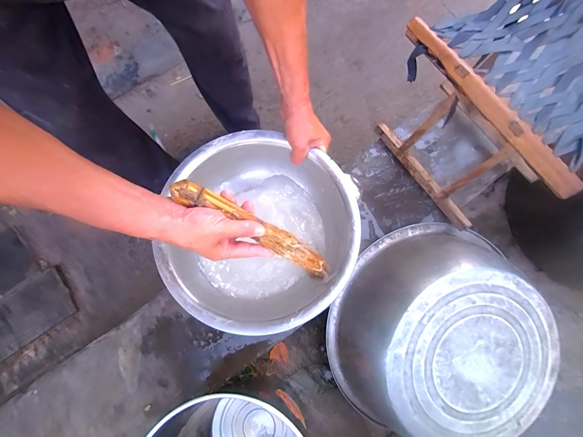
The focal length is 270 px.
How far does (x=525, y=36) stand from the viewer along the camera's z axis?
1.309ft

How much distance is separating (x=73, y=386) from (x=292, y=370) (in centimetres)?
51.1

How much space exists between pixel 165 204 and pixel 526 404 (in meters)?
0.747

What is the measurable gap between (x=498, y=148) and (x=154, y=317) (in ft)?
3.008

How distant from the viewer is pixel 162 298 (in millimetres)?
637

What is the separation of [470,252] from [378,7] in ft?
3.464

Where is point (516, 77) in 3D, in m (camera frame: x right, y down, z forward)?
(0.314, -0.196, 0.379)

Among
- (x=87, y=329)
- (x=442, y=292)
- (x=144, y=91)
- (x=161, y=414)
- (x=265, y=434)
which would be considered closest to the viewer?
(x=442, y=292)

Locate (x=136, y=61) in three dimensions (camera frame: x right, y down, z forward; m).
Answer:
(-0.572, -0.577, 1.000)

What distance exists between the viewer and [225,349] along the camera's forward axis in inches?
24.11

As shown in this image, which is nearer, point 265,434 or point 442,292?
point 442,292

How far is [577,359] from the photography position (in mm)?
701

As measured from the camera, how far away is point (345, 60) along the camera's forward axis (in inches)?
42.49

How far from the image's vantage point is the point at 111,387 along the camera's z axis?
60.6 cm

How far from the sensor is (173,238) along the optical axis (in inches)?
11.22

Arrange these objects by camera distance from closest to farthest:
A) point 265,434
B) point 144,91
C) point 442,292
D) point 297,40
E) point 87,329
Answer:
point 297,40, point 442,292, point 265,434, point 87,329, point 144,91

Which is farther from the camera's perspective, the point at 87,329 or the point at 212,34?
the point at 87,329

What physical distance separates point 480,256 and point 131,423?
0.799 meters

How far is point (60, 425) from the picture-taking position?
0.594 m

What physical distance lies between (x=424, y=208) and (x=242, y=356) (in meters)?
0.547

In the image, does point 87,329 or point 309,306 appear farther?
point 87,329

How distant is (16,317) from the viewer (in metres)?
0.921

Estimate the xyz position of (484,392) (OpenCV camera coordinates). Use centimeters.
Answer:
(36.8, 33.2, 51.7)
